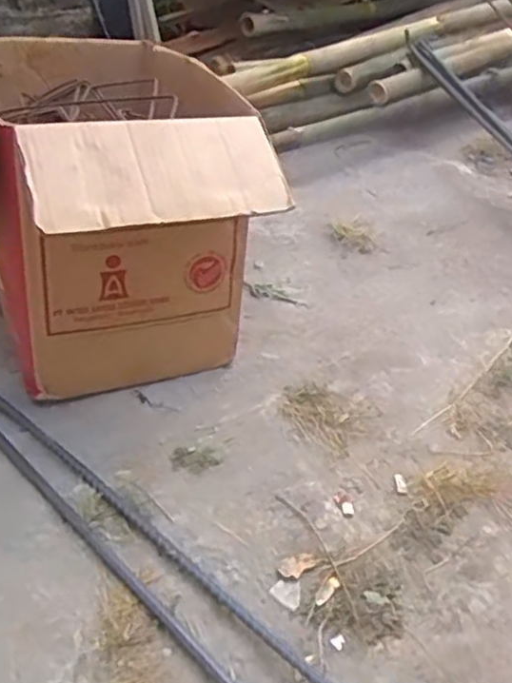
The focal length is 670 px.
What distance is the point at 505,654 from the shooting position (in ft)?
1.921

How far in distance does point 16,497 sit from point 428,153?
1199mm

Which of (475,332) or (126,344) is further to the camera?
(475,332)

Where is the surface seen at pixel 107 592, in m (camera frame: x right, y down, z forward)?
(-0.130, 0.218, 0.600)

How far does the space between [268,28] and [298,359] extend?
3.667 feet

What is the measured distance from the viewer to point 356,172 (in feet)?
4.675

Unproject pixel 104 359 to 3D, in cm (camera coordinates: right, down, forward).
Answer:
(-17.6, 2.0, 77.7)

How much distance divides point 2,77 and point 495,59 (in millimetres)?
1368

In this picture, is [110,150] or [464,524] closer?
[110,150]

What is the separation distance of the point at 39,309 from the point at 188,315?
173mm

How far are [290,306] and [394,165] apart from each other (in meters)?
0.624

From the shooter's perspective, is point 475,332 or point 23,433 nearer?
point 23,433

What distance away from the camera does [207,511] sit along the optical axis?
2.237 ft

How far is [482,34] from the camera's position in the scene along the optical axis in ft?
5.871

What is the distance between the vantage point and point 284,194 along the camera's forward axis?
2.117 ft

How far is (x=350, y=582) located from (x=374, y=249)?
2.145 feet

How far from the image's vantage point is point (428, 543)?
0.669 meters

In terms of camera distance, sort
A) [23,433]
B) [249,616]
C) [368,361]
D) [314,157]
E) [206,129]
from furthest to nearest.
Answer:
[314,157], [368,361], [23,433], [206,129], [249,616]

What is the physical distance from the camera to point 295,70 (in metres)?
1.413

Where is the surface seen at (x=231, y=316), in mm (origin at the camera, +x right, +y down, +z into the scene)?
(-30, -31, 822)

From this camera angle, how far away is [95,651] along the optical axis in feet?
1.838

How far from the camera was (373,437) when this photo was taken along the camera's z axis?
0.781 meters

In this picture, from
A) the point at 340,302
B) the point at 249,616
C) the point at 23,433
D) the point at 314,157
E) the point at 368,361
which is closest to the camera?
the point at 249,616
